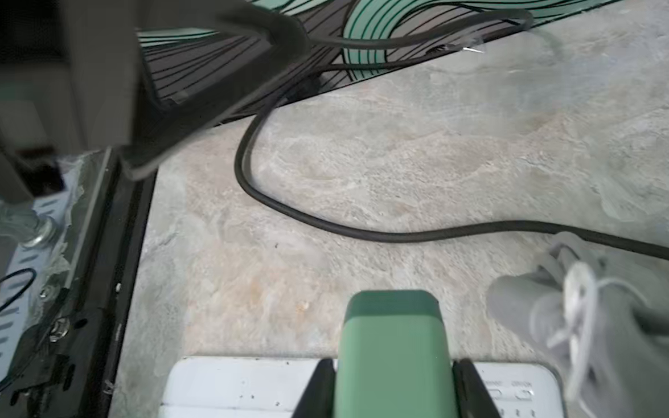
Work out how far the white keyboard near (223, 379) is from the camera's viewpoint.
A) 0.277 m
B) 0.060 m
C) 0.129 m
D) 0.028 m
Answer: A
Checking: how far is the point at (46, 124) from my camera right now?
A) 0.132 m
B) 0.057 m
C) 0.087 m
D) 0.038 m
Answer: C
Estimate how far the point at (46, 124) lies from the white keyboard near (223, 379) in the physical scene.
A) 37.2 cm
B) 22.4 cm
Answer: B
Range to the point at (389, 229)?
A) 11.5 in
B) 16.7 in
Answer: A
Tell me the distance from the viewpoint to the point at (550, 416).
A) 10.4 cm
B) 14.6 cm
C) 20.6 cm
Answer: C
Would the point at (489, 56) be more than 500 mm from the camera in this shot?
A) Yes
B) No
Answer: B
